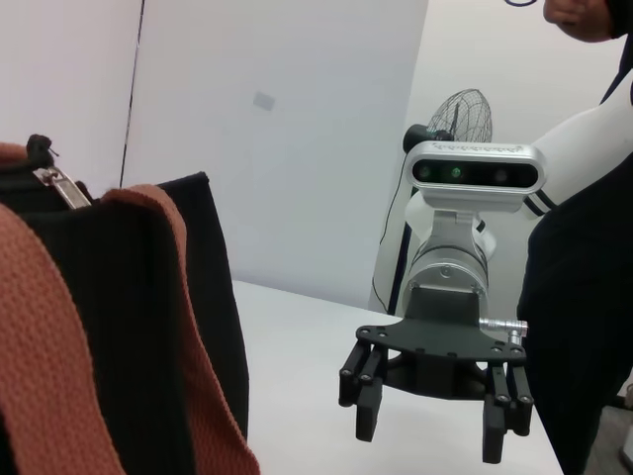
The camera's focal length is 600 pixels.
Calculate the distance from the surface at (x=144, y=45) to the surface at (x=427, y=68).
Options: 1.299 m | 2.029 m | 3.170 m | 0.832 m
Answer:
1.299 m
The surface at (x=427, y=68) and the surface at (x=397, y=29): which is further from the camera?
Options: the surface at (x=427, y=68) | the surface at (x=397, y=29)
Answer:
the surface at (x=427, y=68)
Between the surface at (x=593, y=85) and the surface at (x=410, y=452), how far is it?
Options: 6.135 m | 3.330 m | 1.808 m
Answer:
1.808 m
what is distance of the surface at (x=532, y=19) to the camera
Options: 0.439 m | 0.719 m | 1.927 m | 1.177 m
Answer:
1.927 m
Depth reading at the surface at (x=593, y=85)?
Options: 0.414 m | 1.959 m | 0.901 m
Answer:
1.959 m
